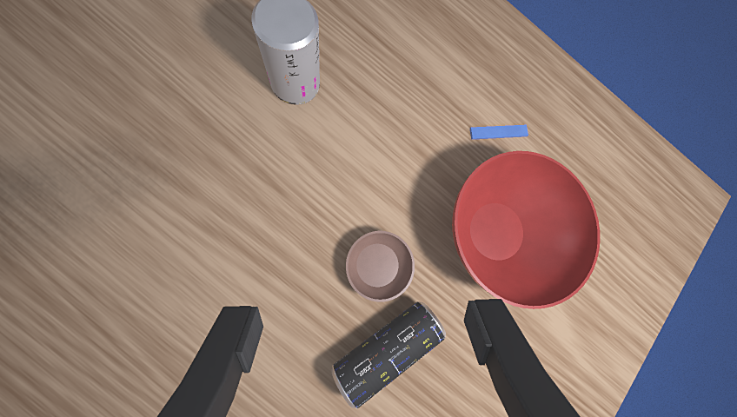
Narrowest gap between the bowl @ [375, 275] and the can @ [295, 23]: 19.6 centimetres
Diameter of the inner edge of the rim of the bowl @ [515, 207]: 18.1 centimetres
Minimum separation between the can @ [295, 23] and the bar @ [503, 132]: 22.5 centimetres
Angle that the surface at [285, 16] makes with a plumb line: 90°
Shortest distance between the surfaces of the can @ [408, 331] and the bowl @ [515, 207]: 6.1 centimetres
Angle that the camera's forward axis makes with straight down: 12°
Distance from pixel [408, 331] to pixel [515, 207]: 23.4 centimetres
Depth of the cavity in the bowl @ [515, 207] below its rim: 7.0 centimetres
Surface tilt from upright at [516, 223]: 88°
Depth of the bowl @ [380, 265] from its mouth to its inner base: 2.2 centimetres
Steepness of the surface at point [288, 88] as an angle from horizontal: 90°
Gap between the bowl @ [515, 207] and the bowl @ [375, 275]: 5.3 centimetres
